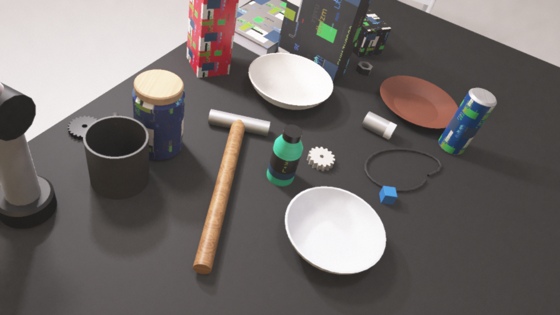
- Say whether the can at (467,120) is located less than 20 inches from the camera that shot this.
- No.
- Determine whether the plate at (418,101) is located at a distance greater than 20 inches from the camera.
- Yes.
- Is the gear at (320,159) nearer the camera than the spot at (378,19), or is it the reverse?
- The gear at (320,159).
